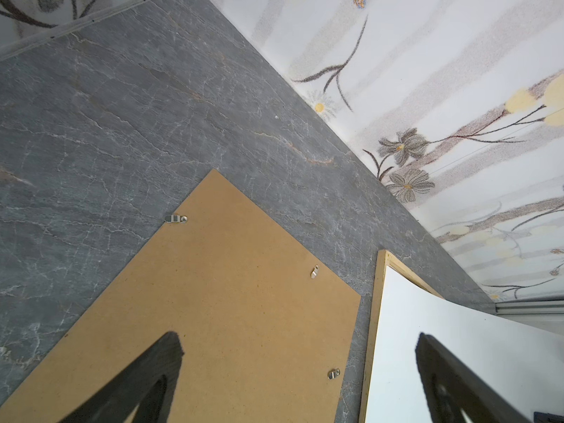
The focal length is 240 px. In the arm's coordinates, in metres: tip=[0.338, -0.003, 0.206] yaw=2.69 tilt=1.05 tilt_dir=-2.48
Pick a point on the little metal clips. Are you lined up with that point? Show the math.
Little metal clips: at (176, 219)
Spot straight below the gripper: (178, 335)
Gap right in the image ≈ -0.024 m
Gap up in the image ≈ 0.109 m
Image right, in the arm's axes = (cos(yaw), sin(yaw)) = (cos(2.69), sin(2.69)) = (-0.900, 0.436)
Image up, in the arm's axes = (-sin(yaw), cos(yaw)) = (-0.436, -0.900)
Move = gap right * image right + gap up * image up = -0.024 * (-0.900, 0.436) + 0.109 * (-0.436, -0.900) = (-0.026, -0.109) m
New position = tip + move = (0.338, -0.003) + (-0.026, -0.109) = (0.312, -0.112) m
Distance to move = sqrt((-0.026)^2 + (-0.109)^2) = 0.112 m
Lined up (within 0.02 m)? 0.112 >= 0.02, so no
